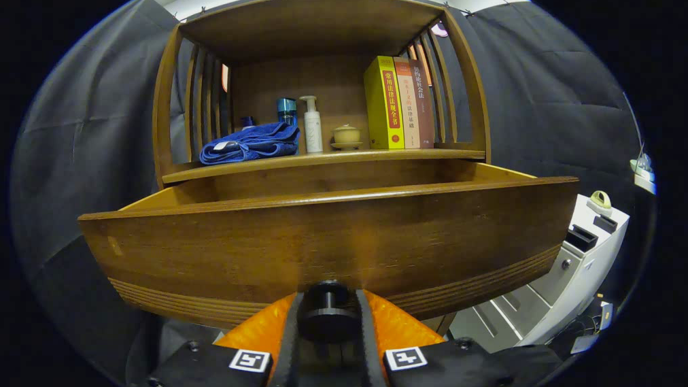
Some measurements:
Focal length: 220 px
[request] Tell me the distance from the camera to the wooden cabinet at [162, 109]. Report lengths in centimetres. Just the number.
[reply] 27.0
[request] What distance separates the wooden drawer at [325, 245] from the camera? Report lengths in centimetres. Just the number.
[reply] 12.9
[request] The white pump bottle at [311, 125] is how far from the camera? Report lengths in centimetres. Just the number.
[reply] 59.4
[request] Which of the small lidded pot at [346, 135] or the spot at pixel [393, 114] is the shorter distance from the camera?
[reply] spot at pixel [393, 114]
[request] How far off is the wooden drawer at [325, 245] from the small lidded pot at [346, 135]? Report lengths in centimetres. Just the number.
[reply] 49.5
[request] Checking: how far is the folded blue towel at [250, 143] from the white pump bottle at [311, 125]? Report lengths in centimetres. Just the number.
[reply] 25.6
